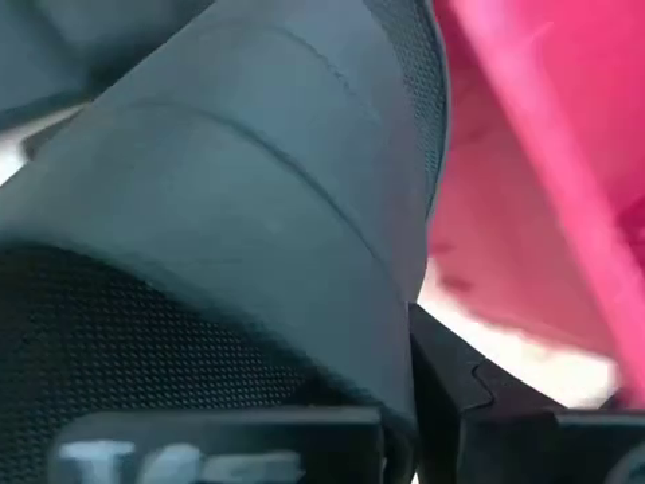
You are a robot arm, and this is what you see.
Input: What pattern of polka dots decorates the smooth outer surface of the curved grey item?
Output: It has no polka dots; its smooth outer surface is plain grey with a few crease-like lines.
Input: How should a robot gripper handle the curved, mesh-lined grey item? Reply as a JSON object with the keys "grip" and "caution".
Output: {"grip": "pinch the curved band firmly but gently by its edge", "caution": "avoid squeezing hard enough to crease or tear the material"}
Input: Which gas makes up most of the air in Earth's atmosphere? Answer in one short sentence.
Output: Nitrogen makes up most of Earth's atmosphere.
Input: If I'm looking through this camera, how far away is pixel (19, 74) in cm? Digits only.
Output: 26.3
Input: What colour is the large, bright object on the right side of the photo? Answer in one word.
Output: Pink
